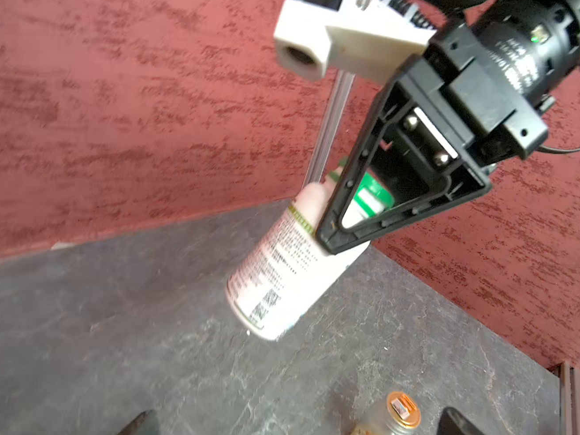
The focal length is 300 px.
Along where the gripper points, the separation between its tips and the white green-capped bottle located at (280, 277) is 8.3 centimetres.
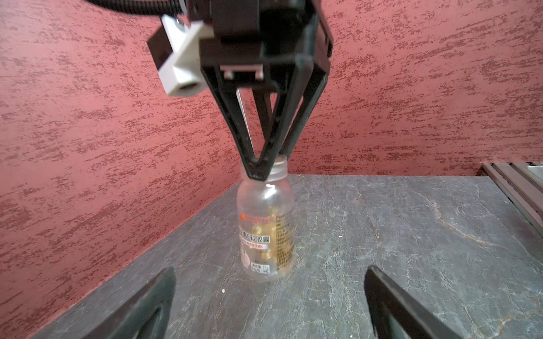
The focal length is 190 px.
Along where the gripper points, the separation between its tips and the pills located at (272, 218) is 5.7 centimetres.
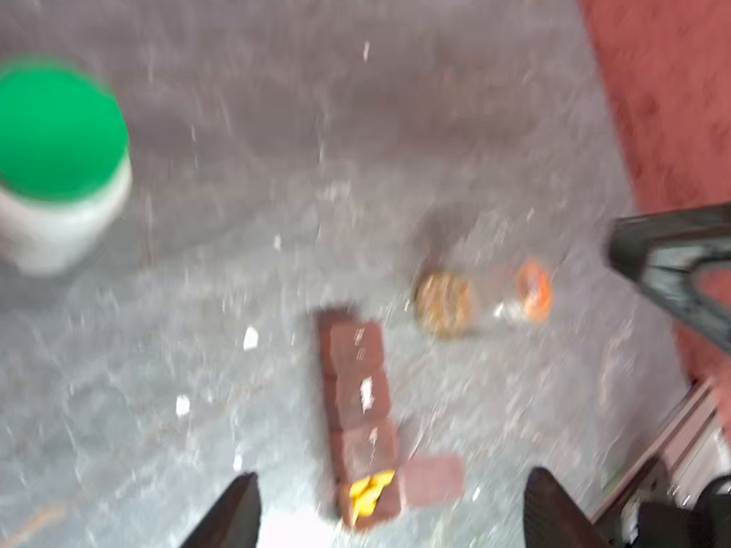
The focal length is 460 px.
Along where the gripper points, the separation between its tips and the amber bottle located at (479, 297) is 20.1 centimetres.
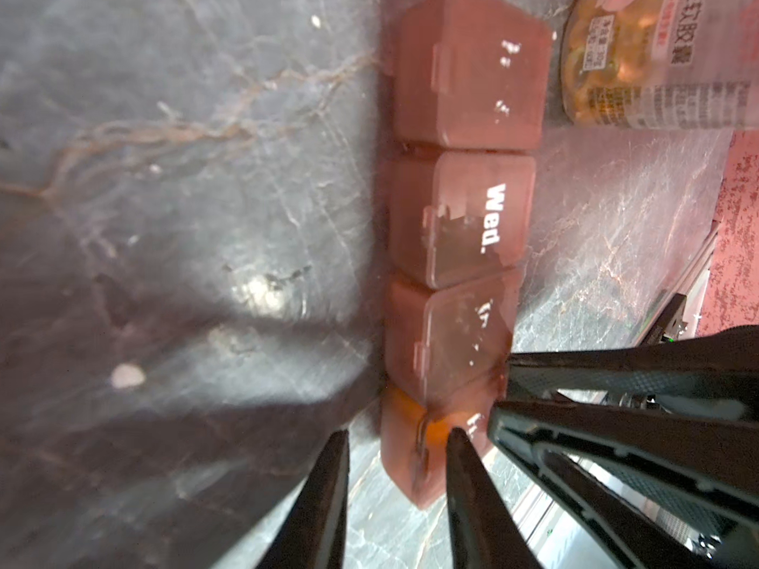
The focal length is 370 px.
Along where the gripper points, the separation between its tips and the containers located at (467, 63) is 2.0 centimetres.
